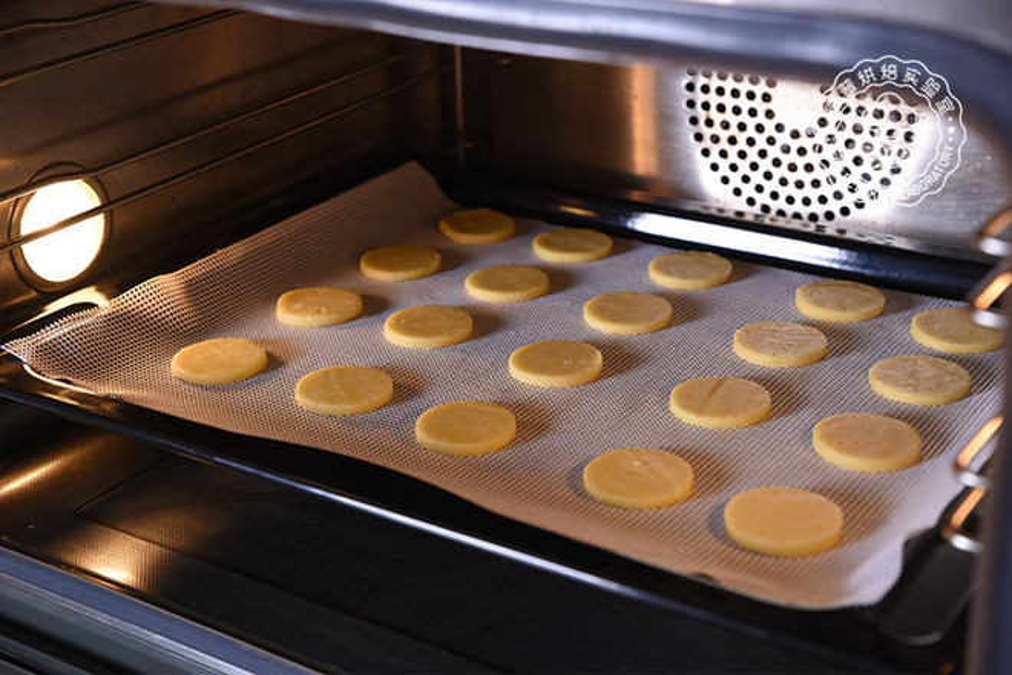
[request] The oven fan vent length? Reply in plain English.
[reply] 4.8 inches end to end.
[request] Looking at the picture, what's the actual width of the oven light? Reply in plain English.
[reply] Somewhere near 2.0 inches.
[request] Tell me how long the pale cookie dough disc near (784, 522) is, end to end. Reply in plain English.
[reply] 2.0 inches or so.
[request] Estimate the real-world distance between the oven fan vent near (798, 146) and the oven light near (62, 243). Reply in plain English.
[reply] That's roughly 15.4 inches.
